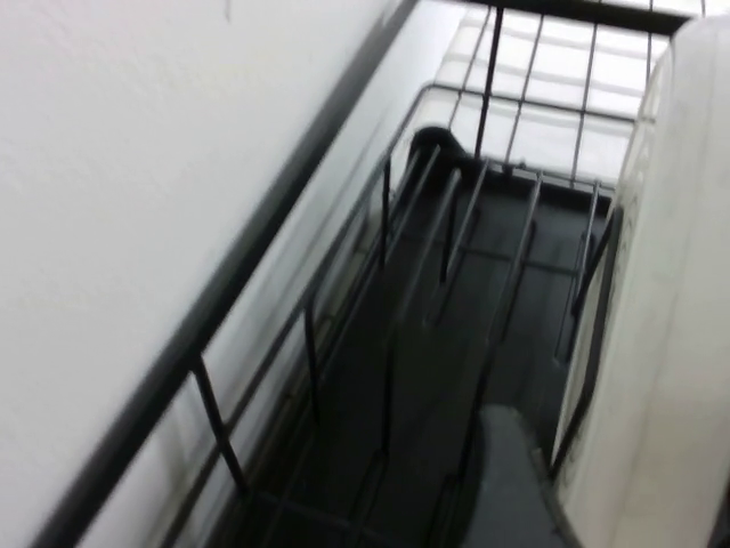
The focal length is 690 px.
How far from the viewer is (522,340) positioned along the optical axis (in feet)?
1.061

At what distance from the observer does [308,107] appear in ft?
0.823

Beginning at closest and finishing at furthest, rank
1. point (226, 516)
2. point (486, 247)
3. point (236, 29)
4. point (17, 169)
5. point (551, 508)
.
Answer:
point (551, 508)
point (17, 169)
point (236, 29)
point (226, 516)
point (486, 247)

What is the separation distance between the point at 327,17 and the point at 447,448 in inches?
6.80

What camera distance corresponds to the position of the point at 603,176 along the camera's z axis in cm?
41.5

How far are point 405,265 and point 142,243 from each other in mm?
201

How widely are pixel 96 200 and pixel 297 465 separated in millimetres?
163

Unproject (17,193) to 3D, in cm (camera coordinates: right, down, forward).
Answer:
(-6.3, -1.6, 12.6)

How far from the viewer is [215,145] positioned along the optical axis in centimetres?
19.1

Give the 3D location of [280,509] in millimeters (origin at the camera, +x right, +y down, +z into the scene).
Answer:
(-33, 88, 267)

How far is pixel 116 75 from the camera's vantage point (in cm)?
14.4

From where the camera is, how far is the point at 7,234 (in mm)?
126

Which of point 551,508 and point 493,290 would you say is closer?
point 551,508

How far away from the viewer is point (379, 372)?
31.0cm

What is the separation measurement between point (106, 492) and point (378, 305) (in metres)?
0.187

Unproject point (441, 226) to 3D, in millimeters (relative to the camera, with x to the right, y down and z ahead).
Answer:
(40, -29, 374)

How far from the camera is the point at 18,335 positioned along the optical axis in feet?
0.444

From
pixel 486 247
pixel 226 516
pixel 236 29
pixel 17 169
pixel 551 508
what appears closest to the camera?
pixel 551 508

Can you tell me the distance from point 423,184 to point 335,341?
12.1 cm

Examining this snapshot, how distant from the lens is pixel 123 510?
195 mm

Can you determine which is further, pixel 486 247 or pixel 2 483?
pixel 486 247

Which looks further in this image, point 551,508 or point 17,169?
point 17,169

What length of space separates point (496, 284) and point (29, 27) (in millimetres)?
263
